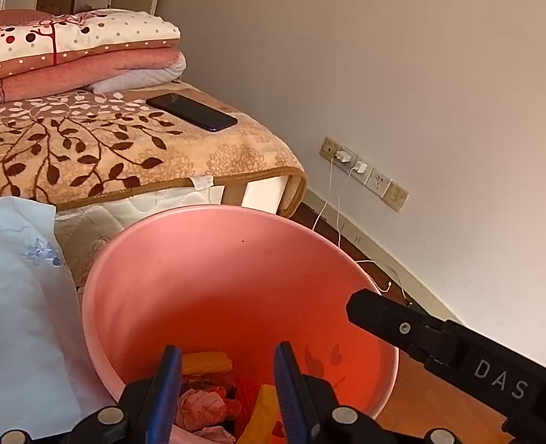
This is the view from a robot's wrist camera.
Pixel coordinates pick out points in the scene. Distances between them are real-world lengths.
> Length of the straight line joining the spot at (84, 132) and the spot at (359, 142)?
About 109.9 cm apart.
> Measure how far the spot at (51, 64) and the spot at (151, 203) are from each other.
My estimate is 31.6 cm.
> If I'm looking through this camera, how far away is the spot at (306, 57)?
Looks like 136.7 cm.
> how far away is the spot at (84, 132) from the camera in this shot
I'd say 38.5 cm.
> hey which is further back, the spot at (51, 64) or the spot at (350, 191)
Looks like the spot at (350, 191).
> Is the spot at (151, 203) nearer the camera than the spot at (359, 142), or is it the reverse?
That's the spot at (151, 203).
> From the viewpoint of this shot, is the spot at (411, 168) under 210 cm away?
Yep.
